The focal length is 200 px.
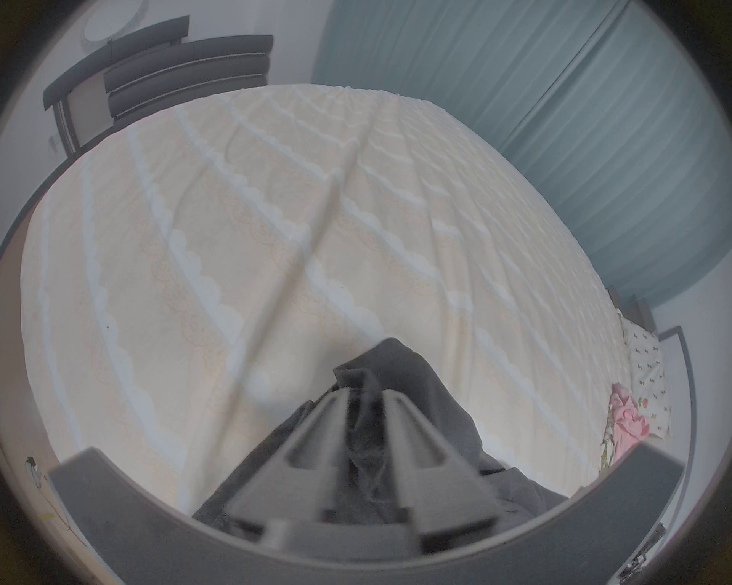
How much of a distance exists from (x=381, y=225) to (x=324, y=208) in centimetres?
5.6

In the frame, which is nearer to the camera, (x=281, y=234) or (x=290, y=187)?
(x=281, y=234)

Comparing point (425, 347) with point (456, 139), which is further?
point (456, 139)

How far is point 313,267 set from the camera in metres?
0.142

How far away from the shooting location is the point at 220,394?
89mm

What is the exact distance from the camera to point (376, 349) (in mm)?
129

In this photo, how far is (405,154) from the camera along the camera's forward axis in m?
0.274

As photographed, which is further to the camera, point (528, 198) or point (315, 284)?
point (528, 198)

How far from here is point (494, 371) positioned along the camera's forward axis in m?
0.158

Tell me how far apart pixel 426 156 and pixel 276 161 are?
0.264m

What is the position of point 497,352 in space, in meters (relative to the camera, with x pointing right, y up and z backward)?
(0.131, -0.059, -0.169)

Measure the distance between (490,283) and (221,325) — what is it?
25.7cm

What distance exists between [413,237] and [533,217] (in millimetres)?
508

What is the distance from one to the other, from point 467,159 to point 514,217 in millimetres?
194

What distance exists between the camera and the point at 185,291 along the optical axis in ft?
0.342

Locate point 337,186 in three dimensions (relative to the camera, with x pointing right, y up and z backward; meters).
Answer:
(-0.027, 0.105, -0.182)

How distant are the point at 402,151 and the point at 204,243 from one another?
0.305 meters

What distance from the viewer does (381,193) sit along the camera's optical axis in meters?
0.207

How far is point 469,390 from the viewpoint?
0.460ft

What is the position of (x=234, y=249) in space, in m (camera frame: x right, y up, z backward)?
(-0.096, 0.032, -0.128)

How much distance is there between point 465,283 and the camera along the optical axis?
186 mm

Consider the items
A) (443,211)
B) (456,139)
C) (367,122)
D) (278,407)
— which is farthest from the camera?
(456,139)

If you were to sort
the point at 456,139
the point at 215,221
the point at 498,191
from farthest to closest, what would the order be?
1. the point at 456,139
2. the point at 498,191
3. the point at 215,221
